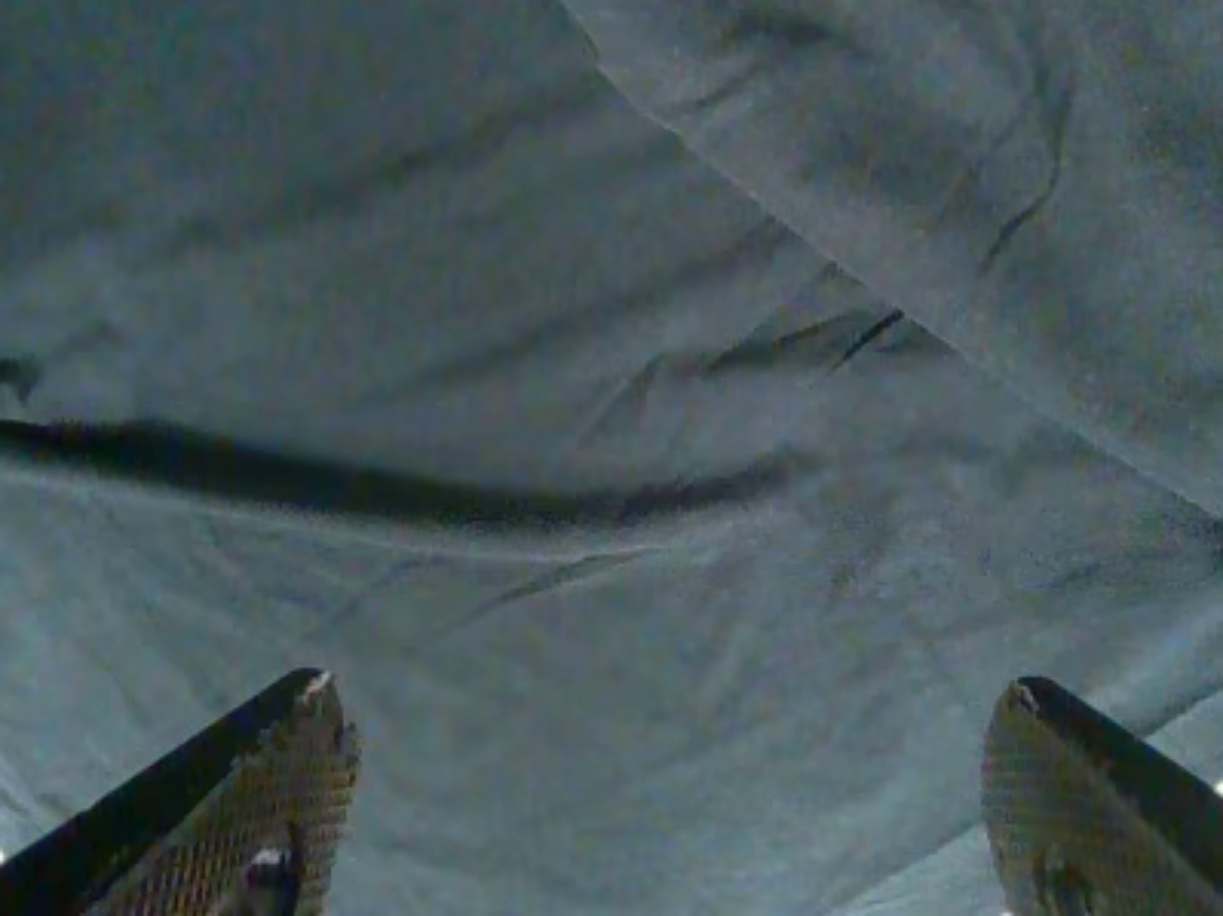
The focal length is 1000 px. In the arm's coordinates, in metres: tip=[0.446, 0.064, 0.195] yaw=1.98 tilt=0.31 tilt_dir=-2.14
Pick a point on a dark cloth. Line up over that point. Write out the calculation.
Dark cloth: pixel (574, 277)
Going straight down, the gripper lands at: (789, 363)
Gap right in the picture ≈ -0.066 m
Gap up in the picture ≈ 0.024 m
Picture right, in the arm's axes = (cos(yaw), sin(yaw)) = (cos(1.98), sin(1.98)) = (-0.398, 0.917)
Picture up, in the arm's axes = (-sin(yaw), cos(yaw)) = (-0.917, -0.398)
Move = gap right × picture right + gap up × picture up = -0.066 × (-0.398, 0.917) + 0.024 × (-0.917, -0.398) = (0.004, -0.070) m
New position = tip + move = (0.446, 0.064) + (0.004, -0.070) = (0.450, -0.006) m
Distance to move = √(0.004² + (-0.070)²) = 0.070 m
Lined up before moving (within 0.02 m)? 0.070 ≥ 0.02, so no
